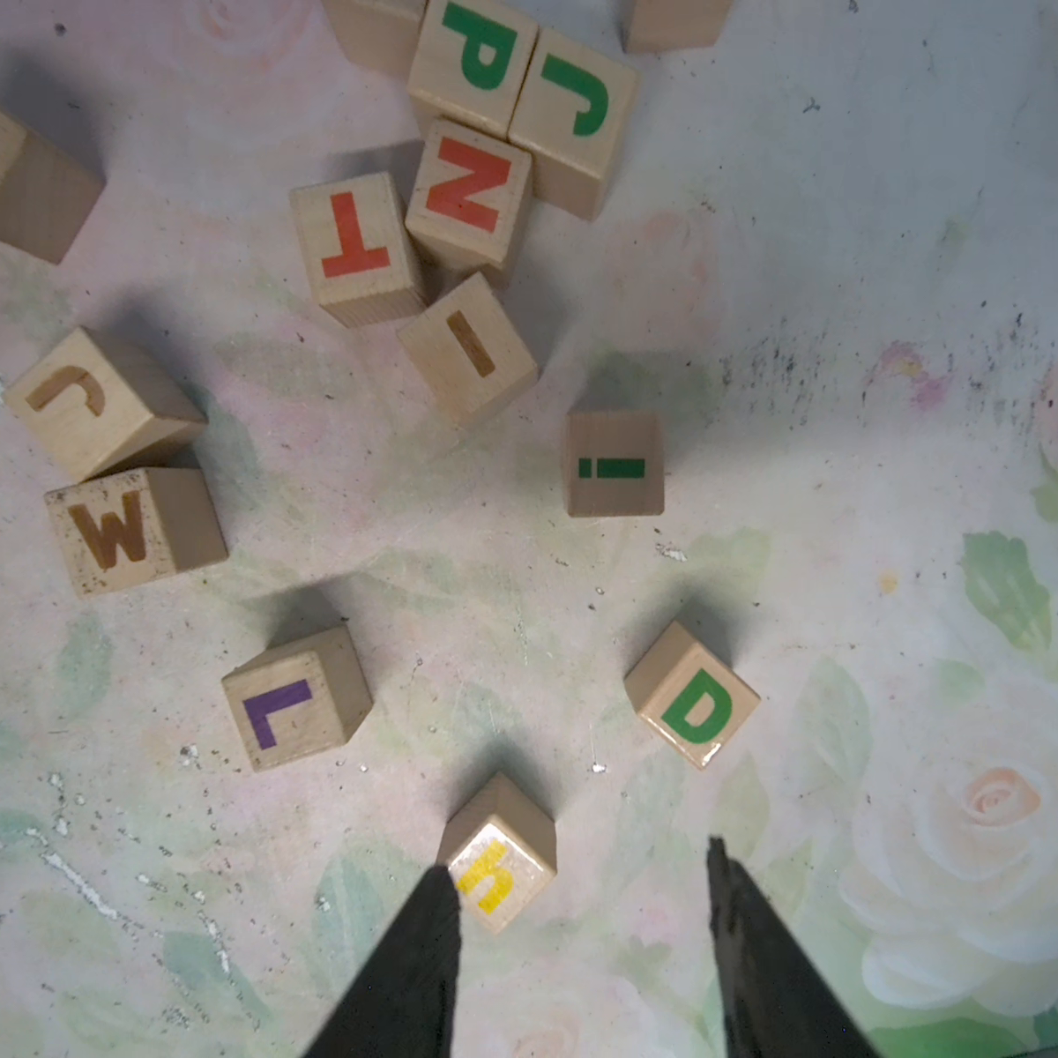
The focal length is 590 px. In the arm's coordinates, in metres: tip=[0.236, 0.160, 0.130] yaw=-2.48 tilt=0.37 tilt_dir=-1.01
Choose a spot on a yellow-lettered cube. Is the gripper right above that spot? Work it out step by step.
Yellow-lettered cube: at (498, 865)
Spot straight below the gripper: (557, 661)
Offset right in the picture ≈ -0.019 m
Offset up in the picture ≈ -0.054 m
Picture right, in the arm's axes = (cos(yaw), sin(yaw)) = (cos(-2.48), sin(-2.48)) = (-0.789, -0.614)
Picture up, in the arm's axes = (-sin(yaw), cos(yaw)) = (0.614, -0.789)
Move = offset right × picture right + offset up × picture up = -0.019 × (-0.789, -0.614) + (-0.054) × (0.614, -0.789) = (-0.018, 0.054) m
Goal = tip + move = (0.236, 0.160) + (-0.018, 0.054) = (0.218, 0.214) m
Length of the move = √((-0.018)² + 0.054²) = 0.057 m
Lined up (within 0.02 m)? 0.057 ≥ 0.02, so no
